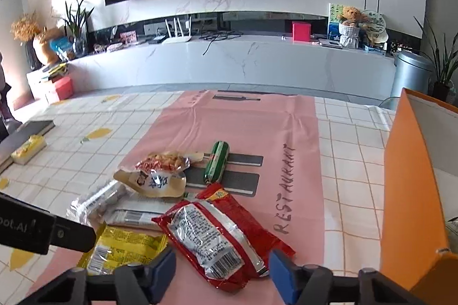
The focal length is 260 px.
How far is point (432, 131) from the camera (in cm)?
30.0
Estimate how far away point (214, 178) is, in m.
0.316
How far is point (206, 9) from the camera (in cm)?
153.7
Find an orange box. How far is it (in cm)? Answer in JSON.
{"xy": [445, 158], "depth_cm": 31.0}
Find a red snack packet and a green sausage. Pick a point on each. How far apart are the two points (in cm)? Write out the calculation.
Red snack packet: at (214, 231), depth ≈ 24.0 cm
Green sausage: at (220, 152), depth ≈ 34.5 cm
Offset in the image plane ≈ 8.9 cm
Depth offset = 34.5 − 24.0 = 10.5 cm
Distance = √(offset in the image plane² + depth offset²) = √(8.9² + 10.5²) = 13.8 cm
